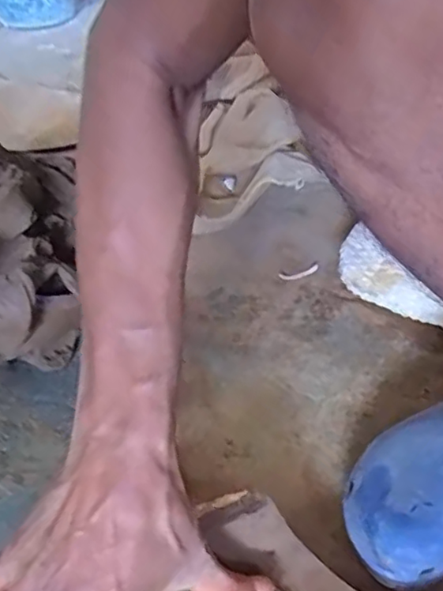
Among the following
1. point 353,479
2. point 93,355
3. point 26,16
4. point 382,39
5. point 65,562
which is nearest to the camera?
point 382,39

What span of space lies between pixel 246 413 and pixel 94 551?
24.5 centimetres

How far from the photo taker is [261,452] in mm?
498

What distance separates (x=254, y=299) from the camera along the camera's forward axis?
646mm

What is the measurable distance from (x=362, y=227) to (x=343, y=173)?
43.1cm

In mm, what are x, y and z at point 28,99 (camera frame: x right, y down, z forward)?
(-307, -312, 1028)

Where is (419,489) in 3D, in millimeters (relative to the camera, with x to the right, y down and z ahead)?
(141, 138, 397)

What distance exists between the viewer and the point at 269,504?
383 millimetres

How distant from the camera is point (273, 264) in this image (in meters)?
0.685

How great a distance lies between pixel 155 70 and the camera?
13.68 inches

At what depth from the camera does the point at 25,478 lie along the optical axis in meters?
0.495

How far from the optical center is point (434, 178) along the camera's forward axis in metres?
0.220

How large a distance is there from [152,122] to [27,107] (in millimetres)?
723

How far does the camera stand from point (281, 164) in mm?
646

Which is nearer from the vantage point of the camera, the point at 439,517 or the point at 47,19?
the point at 439,517

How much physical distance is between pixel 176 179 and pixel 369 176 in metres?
0.162

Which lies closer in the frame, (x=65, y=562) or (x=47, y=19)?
(x=65, y=562)

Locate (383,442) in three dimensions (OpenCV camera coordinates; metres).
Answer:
(0.128, 0.115, 0.448)

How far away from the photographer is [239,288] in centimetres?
66.2

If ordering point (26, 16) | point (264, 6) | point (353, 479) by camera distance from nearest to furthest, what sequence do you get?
1. point (264, 6)
2. point (353, 479)
3. point (26, 16)

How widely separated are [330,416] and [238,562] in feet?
0.594

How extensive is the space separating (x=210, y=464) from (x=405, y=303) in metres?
0.255

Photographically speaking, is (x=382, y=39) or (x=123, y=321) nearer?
(x=382, y=39)
